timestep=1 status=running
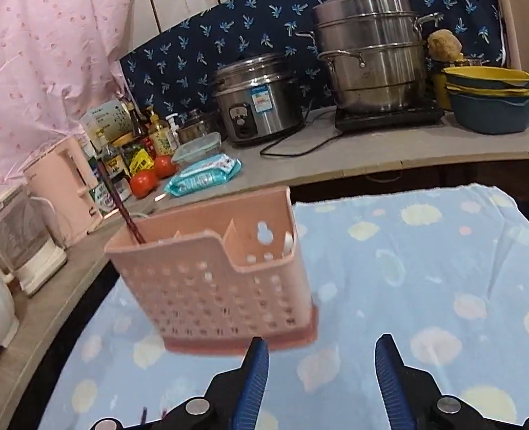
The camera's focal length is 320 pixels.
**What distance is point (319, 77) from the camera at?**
About 108.0 centimetres

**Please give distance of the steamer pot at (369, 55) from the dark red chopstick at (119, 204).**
About 63.5 centimetres

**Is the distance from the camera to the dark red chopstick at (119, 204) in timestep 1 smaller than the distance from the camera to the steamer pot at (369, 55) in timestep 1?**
Yep

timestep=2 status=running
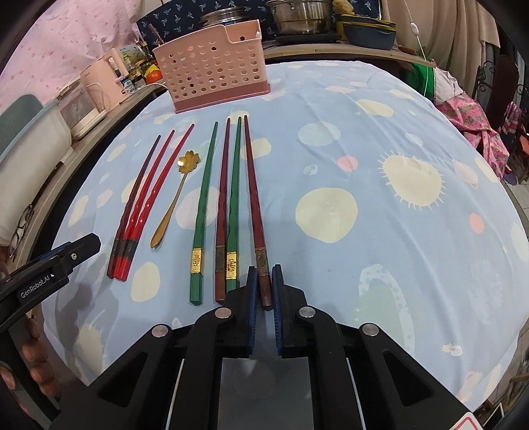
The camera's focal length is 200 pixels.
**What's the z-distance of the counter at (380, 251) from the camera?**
About 12.0 centimetres

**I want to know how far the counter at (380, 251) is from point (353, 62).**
About 59.0 centimetres

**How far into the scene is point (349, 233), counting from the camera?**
About 13.2 centimetres

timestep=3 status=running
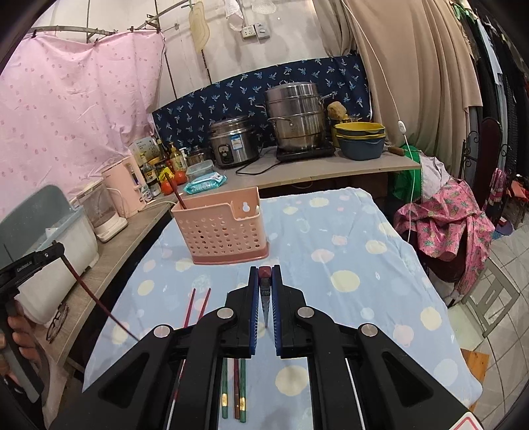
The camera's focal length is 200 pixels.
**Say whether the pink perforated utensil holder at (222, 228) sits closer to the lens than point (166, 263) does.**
Yep

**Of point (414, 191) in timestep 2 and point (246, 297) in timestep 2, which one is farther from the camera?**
Point (414, 191) in timestep 2

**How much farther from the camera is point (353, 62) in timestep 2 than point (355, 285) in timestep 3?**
8.6 centimetres

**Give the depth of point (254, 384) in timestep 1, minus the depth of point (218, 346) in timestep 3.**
3.2 centimetres

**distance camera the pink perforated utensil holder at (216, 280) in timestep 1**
About 27.2 centimetres

